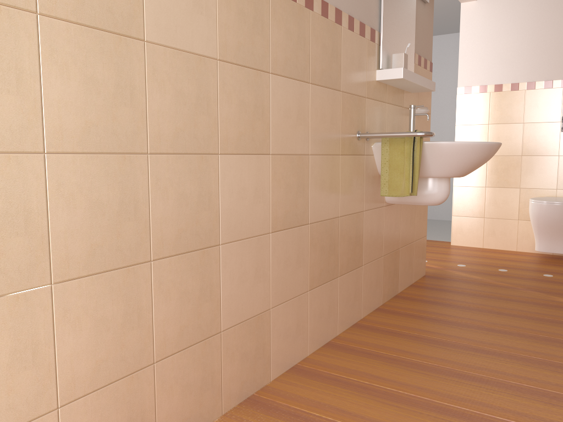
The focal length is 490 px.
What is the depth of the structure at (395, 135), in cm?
218.8
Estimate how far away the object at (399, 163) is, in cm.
224.8
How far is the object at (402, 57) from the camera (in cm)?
244.2
